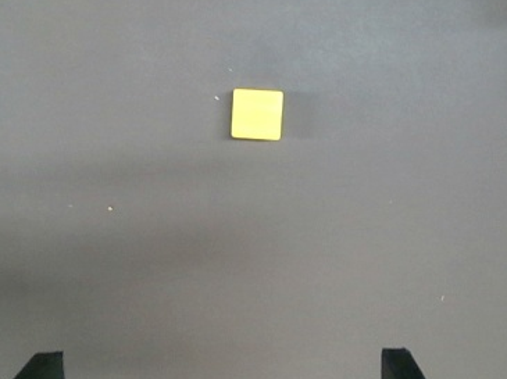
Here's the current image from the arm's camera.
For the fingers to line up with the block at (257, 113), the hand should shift thirteen millimetres to the right.
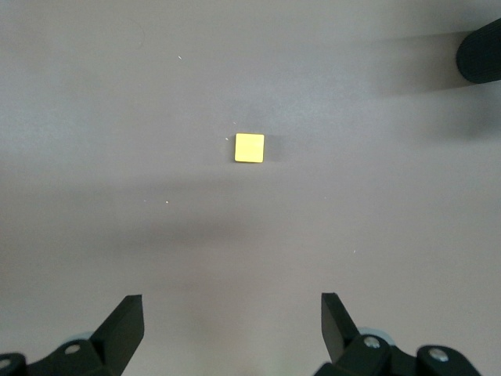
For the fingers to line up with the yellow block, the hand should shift nine millimetres to the right.
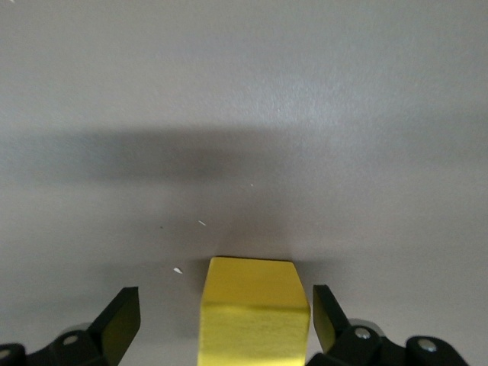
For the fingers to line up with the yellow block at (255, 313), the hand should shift fifteen millimetres to the right.
